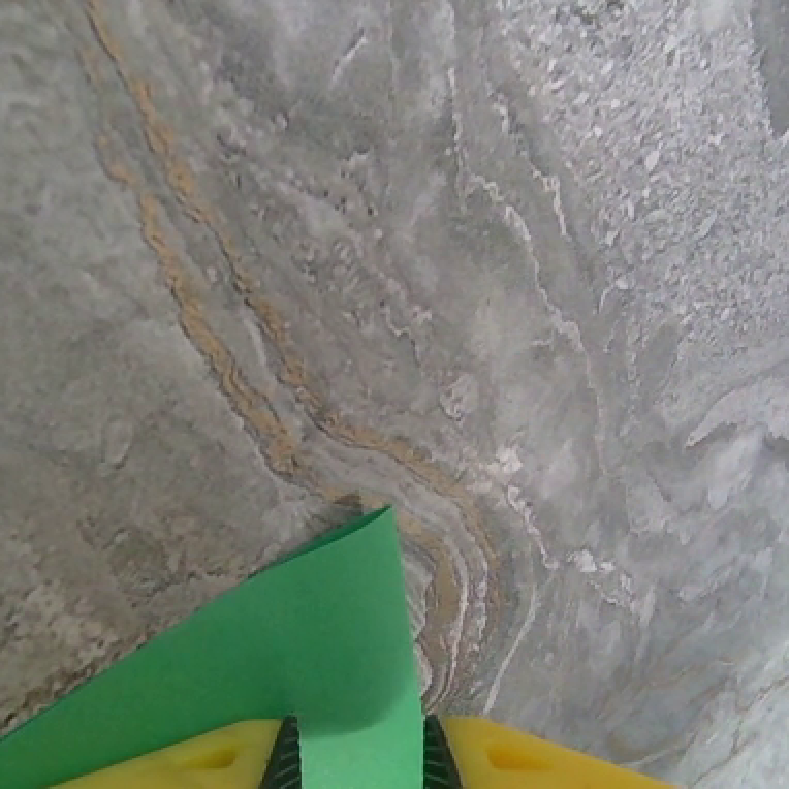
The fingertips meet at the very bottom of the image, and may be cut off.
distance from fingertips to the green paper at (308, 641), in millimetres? 15 millimetres from the fingertips.
